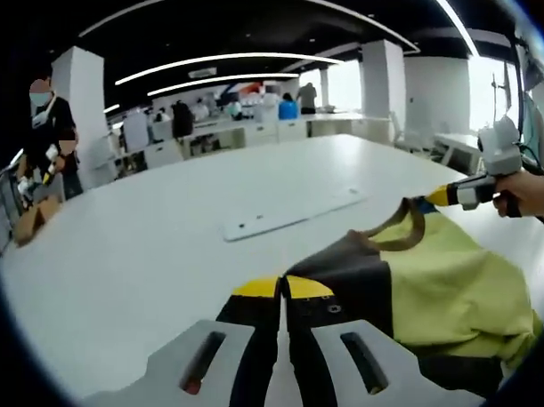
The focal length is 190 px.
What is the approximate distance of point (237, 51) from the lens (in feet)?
11.71

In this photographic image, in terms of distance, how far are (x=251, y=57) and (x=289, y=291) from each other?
5973mm

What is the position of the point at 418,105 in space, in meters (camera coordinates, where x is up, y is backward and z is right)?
(2.355, -3.066, 3.506)

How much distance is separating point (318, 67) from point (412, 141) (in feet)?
14.17

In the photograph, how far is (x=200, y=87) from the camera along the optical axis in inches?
196.69

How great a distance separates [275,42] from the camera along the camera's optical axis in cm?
330.0

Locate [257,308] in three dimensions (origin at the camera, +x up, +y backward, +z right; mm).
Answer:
(-48, -77, -7)

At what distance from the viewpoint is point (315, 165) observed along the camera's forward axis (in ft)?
1.68

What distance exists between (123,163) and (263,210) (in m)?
2.83

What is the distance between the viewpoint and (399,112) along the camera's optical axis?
3.10 m

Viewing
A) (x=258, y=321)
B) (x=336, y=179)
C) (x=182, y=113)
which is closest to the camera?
(x=258, y=321)

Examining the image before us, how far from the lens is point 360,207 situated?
306 millimetres

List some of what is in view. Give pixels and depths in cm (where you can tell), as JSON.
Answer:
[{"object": "yellow-green garment", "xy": [442, 293]}, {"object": "white table", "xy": [166, 245], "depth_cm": 25.9}, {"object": "person", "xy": [45, 134]}, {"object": "flat white panel", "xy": [290, 215], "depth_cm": 30.6}]

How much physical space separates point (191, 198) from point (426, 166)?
703mm

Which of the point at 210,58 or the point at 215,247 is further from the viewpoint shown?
the point at 210,58

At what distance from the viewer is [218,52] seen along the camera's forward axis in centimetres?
343.0

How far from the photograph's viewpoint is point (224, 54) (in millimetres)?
3521

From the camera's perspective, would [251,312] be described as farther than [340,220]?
No
